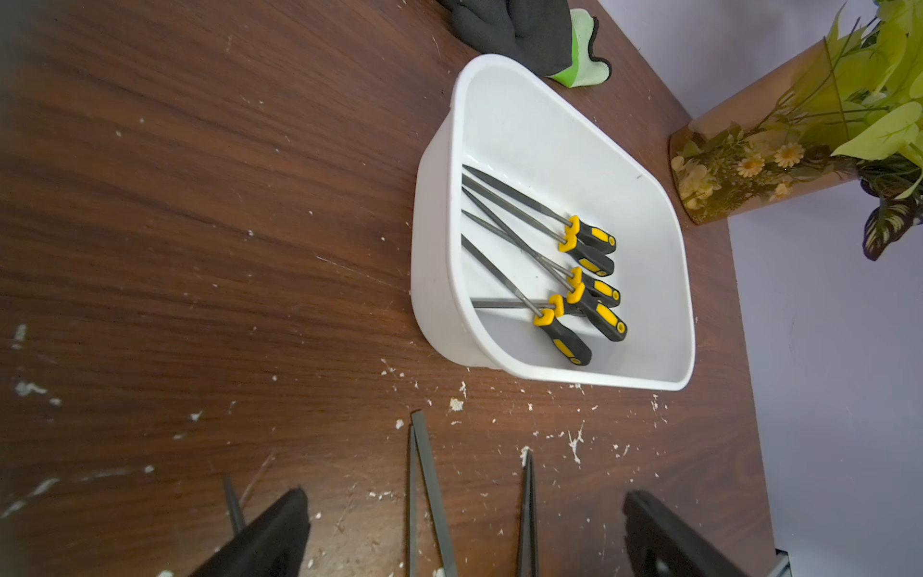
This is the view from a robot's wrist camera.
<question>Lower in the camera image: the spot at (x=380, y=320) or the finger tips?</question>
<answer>In the camera image, the finger tips appear lower than the spot at (x=380, y=320).</answer>
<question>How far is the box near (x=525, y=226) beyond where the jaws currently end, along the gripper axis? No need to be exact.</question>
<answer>Looks like 0.20 m.</answer>
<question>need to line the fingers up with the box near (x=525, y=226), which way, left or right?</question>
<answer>Right, no doubt.</answer>
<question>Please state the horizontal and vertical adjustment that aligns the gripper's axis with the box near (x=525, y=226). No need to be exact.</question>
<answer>Go 0.05 m to the right and 0.03 m up.</answer>
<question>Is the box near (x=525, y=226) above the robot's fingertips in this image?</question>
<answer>Yes.</answer>
